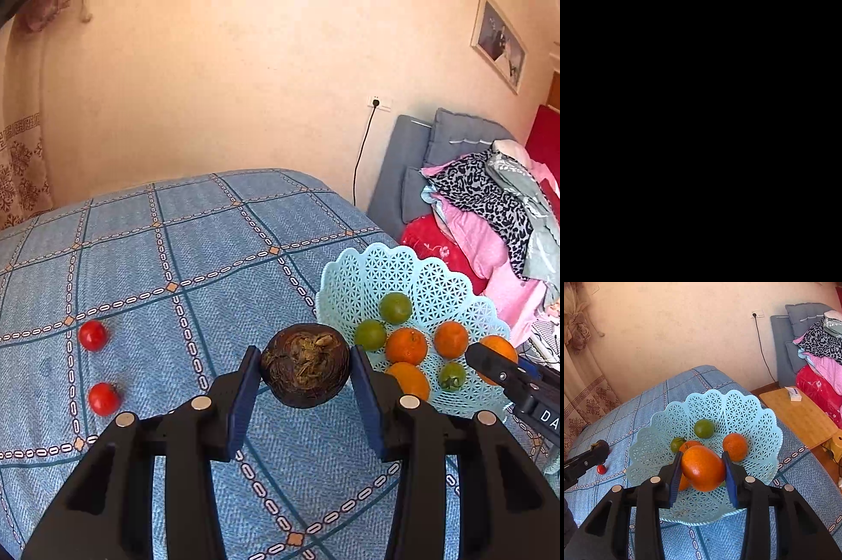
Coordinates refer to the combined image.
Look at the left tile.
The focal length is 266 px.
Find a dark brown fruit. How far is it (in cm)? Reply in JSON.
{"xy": [306, 364], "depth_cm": 10.5}
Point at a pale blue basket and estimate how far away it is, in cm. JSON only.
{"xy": [351, 276], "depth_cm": 26.3}
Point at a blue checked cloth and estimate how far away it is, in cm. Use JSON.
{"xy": [157, 259], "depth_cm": 27.3}
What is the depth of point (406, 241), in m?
1.388
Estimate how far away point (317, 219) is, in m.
0.385
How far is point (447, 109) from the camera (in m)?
1.299
